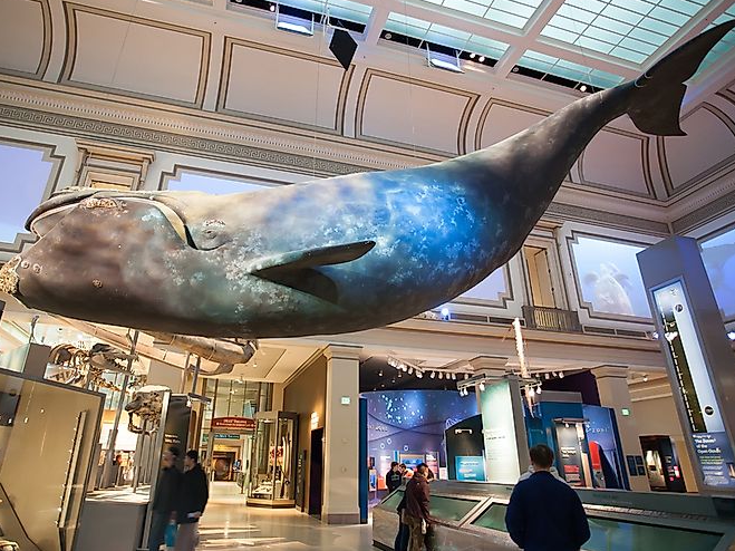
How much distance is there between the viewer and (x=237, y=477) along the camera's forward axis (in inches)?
1033

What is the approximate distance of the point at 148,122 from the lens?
11938 millimetres

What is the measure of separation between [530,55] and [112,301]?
14.4m

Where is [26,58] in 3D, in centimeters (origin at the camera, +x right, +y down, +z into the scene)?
(-827, -525, 1120)

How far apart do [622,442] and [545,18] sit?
10883mm

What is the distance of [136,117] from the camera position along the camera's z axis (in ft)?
38.9

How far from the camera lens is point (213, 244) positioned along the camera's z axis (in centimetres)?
88

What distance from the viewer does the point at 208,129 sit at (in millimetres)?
12358

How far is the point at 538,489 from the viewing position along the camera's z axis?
319cm

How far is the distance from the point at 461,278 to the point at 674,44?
14249mm

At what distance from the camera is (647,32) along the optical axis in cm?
1213

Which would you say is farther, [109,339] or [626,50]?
[626,50]

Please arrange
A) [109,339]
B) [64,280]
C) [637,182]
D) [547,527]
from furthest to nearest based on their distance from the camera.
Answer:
1. [637,182]
2. [109,339]
3. [547,527]
4. [64,280]

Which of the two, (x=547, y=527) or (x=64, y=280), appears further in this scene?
(x=547, y=527)

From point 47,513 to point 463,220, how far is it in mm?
4125

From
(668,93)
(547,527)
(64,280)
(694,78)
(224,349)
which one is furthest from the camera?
(694,78)

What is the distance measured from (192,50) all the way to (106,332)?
8537mm

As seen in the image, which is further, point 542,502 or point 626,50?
point 626,50

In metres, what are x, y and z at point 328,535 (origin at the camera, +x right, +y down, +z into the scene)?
(-0.72, 4.68, 8.90)

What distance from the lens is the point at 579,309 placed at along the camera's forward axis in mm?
14270

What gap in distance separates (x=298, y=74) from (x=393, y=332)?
7.23 m

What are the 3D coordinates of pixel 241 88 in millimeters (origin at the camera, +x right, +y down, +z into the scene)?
(-3357, -4963, 12630)

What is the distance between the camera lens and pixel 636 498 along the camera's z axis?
4.05 m
